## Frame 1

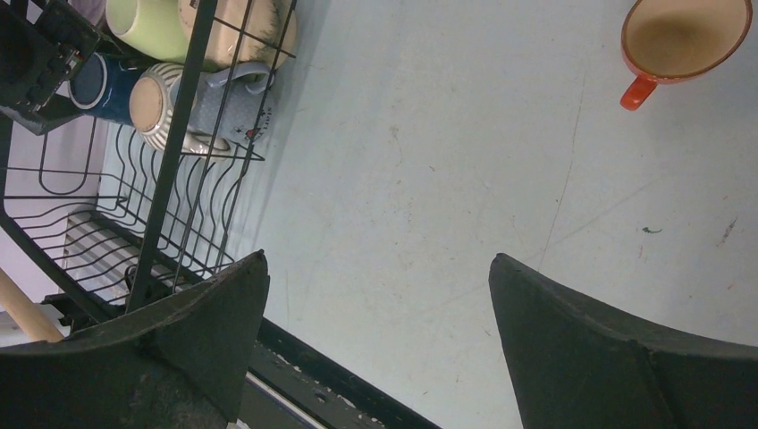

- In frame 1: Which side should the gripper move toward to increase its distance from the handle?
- Left
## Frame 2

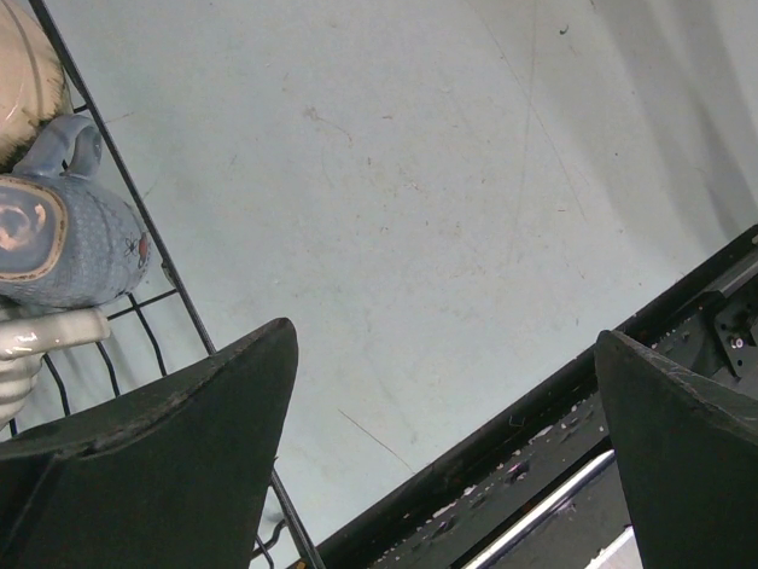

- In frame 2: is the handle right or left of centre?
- Left
